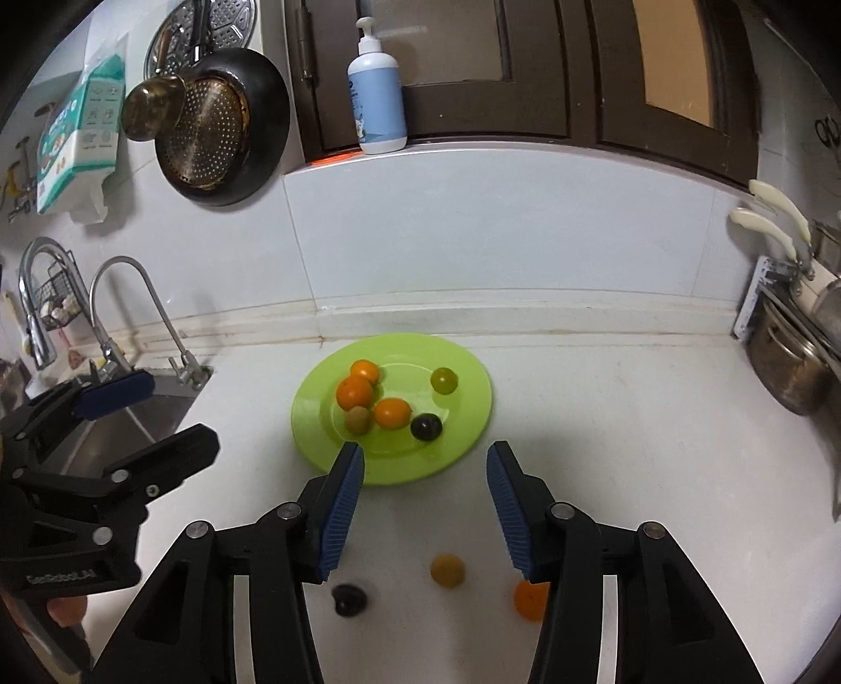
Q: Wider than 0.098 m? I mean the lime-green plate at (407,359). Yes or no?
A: yes
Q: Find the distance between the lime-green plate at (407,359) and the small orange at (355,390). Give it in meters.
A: Around 0.09 m.
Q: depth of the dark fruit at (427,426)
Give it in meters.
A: That's 0.30 m.
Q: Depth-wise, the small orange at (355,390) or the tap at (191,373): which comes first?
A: It looks like the small orange is nearer.
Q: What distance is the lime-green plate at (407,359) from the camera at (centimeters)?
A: About 41 cm from the camera.
